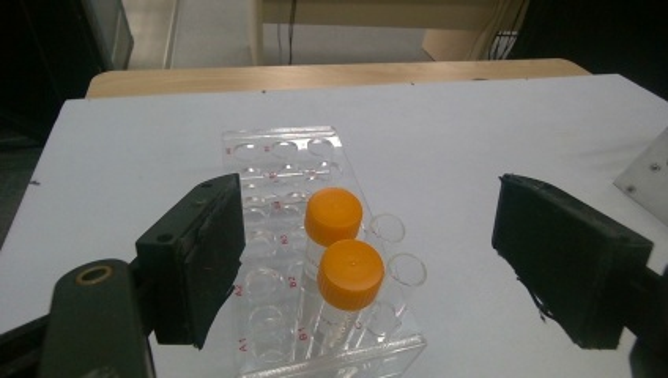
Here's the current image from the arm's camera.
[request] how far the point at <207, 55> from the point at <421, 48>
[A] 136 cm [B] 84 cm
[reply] [A]
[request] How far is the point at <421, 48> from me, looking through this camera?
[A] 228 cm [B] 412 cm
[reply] [A]
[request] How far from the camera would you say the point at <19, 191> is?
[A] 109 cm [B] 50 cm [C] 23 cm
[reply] [A]
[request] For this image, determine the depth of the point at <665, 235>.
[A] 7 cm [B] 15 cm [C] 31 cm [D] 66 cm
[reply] [C]
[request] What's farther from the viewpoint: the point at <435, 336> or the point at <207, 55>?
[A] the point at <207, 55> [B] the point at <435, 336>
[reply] [A]
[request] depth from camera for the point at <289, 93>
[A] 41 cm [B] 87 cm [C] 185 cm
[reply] [A]
